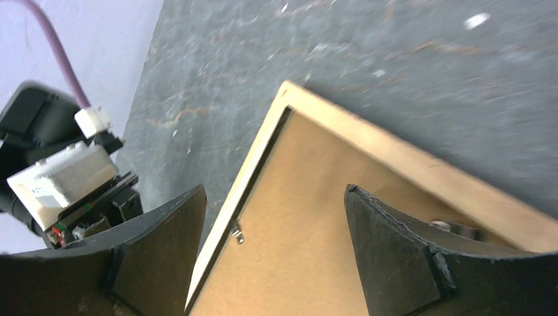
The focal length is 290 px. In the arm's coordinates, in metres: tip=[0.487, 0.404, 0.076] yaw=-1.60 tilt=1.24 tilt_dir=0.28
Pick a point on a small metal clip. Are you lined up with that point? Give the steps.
Small metal clip: pixel (235, 228)
Spot straight below the gripper: (325, 198)
Gap right in the image ≈ -0.092 m
Gap up in the image ≈ -0.020 m
Image right, in the arm's axes = (cos(yaw), sin(yaw)) = (cos(-1.60), sin(-1.60)) = (-0.029, -1.000)
Image up, in the arm's axes = (-sin(yaw), cos(yaw)) = (1.000, -0.029)
Move = gap right × image right + gap up × image up = -0.092 × (-0.029, -1.000) + (-0.020) × (1.000, -0.029) = (-0.017, 0.093) m
New position = tip + move = (0.487, 0.404) + (-0.017, 0.093) = (0.470, 0.497) m
Distance to move = √((-0.017)² + 0.093²) = 0.095 m
Lined up (within 0.02 m)? 0.095 ≥ 0.02, so no
